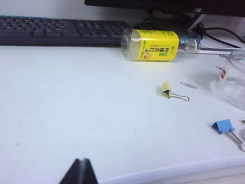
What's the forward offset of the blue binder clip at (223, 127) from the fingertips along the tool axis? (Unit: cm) Close to 17 centimetres.
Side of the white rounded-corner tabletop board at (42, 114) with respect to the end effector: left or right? Left, I think.
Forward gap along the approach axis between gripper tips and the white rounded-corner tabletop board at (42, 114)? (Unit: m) 0.16 metres in the pointing direction.
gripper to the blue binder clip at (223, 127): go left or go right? For the blue binder clip at (223, 127), it's right.
